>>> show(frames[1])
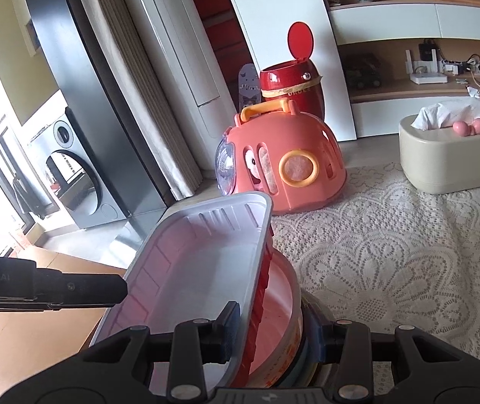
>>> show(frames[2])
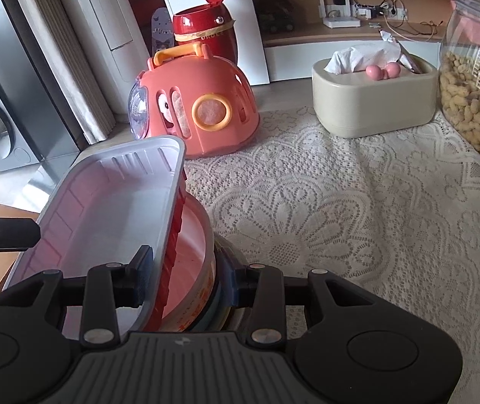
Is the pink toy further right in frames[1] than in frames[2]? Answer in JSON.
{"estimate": "yes"}

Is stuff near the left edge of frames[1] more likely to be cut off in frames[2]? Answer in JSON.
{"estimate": "yes"}

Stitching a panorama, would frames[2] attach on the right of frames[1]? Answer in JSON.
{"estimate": "yes"}

